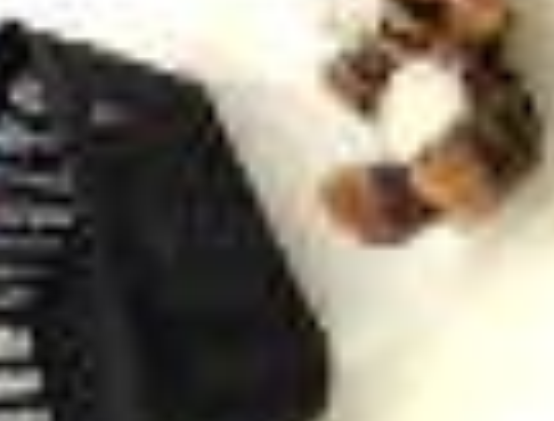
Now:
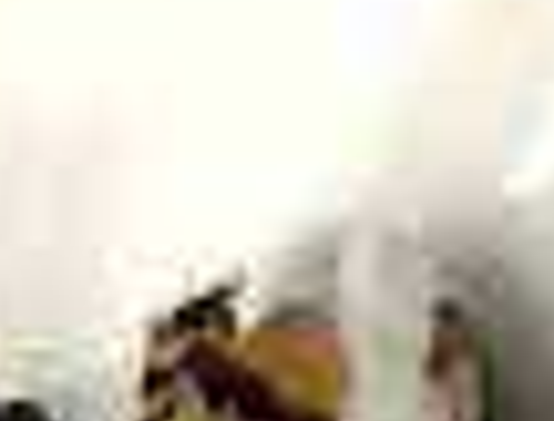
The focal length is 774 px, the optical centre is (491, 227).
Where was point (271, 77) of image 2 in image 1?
out of view
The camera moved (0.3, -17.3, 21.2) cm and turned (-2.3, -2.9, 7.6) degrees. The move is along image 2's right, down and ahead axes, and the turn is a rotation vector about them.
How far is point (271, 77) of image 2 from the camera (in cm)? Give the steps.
Match in image 1: out of view, so can't triangulate
Depth by eye ≈ 18.9 cm
